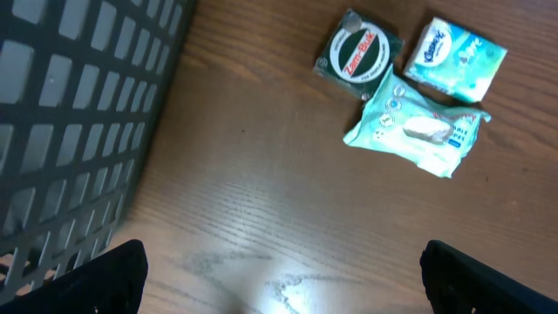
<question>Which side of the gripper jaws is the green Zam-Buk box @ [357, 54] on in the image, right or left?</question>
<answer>right</answer>
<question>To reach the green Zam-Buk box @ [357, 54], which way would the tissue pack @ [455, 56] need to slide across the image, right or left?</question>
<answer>left</answer>
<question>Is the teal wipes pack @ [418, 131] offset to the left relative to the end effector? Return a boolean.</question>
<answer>false</answer>
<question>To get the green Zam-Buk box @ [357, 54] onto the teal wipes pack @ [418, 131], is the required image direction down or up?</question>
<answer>down</answer>
